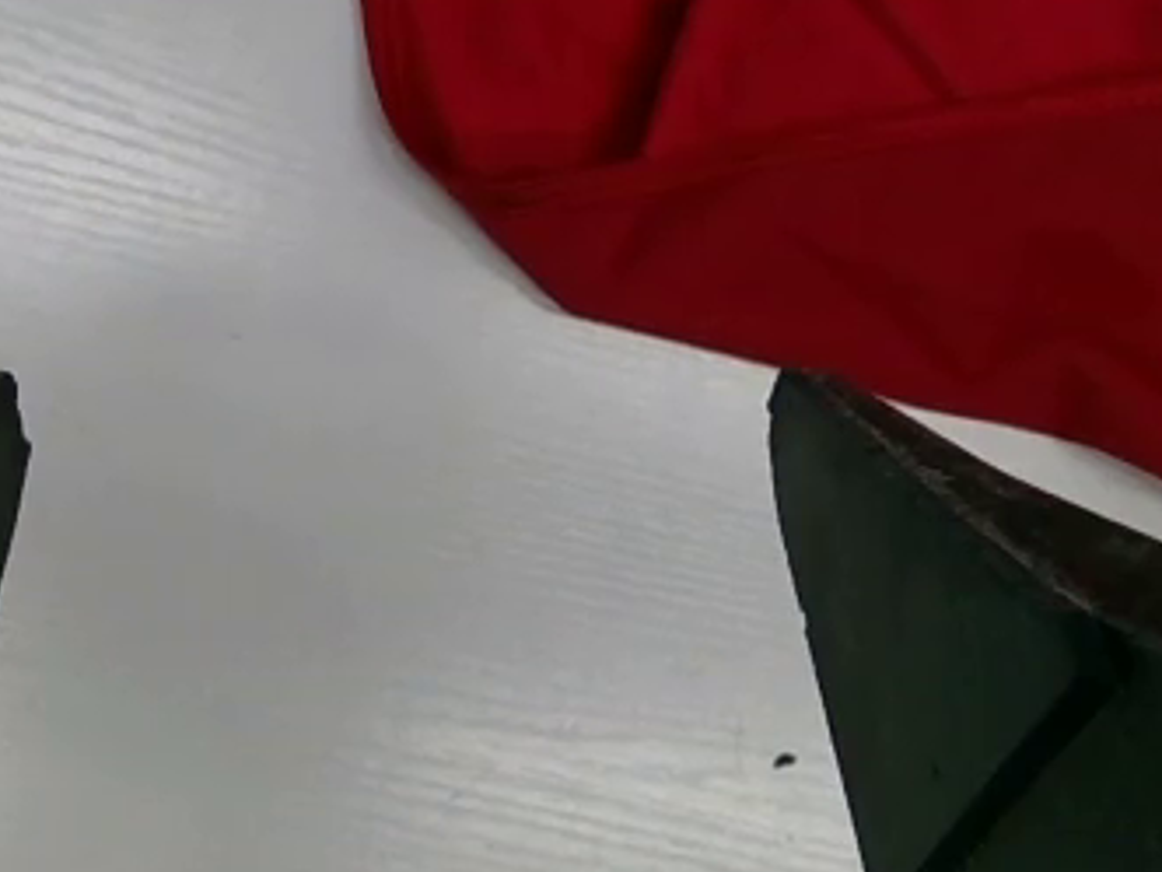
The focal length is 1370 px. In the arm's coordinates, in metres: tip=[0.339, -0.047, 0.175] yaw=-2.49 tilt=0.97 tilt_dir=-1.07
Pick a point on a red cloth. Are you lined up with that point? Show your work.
Red cloth: pixel (1055, 54)
Going straight down, the gripper lands at: (270, 362)
Error right in the picture ≈ 0.197 m
Error up in the picture ≈ 0.076 m
Picture right, in the arm's axes = (cos(yaw), sin(yaw)) = (cos(-2.49), sin(-2.49)) = (-0.795, -0.606)
Picture up, in the arm's axes = (-sin(yaw), cos(yaw)) = (0.606, -0.795)
Move = error right * picture right + error up * picture up = 0.197 * (-0.795, -0.606) + 0.076 * (0.606, -0.795) = (-0.111, -0.180) m
Target = tip + move = (0.339, -0.047) + (-0.111, -0.180) = (0.228, -0.227) m
Length of the move = sqrt((-0.111)^2 + (-0.180)^2) = 0.211 m
Lined up (within 0.02 m)? 0.211 >= 0.02, so no
